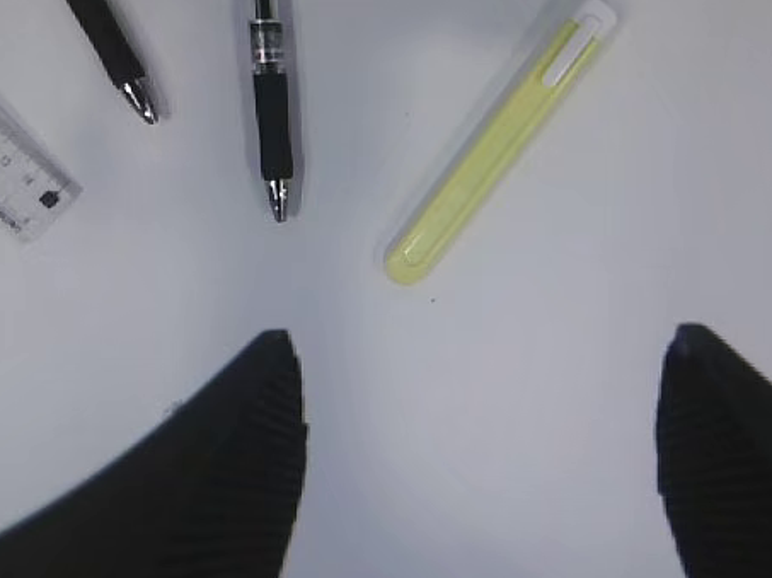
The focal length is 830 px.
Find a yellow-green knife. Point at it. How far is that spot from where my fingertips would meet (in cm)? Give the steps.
Where the fingertips would meet: at (478, 351), depth ≈ 12.1 cm
Yellow-green knife: at (500, 140), depth ≈ 30.8 cm
Ahead = object depth - fingertip depth = 30.8 - 12.1 = 18.7 cm
Right of the fingertips ≈ 0.6 cm
Down from the fingertips ≈ -3.8 cm
Total distance = √(ahead² + right² + down²) = √(18.7² + 0.6² + (-3.8)²) = 19.1 cm
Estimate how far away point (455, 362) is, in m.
0.323
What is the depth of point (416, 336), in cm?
32.1
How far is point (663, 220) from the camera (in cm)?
32.1
